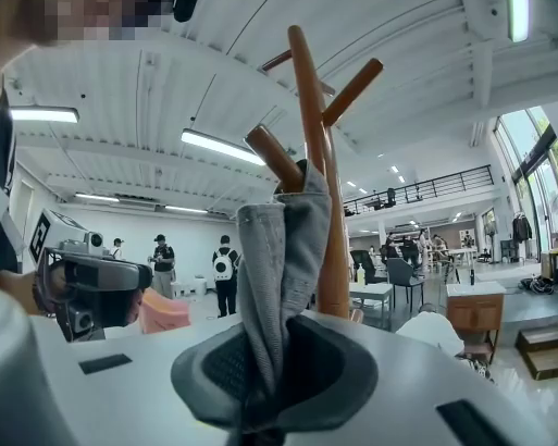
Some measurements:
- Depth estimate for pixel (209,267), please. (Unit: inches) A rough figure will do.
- 196 in
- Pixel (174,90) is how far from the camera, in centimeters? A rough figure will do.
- 143 cm
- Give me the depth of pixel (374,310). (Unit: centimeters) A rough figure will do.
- 212 cm
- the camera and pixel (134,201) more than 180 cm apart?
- yep
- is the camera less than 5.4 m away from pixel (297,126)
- yep
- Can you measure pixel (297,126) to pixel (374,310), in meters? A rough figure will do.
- 3.09 m
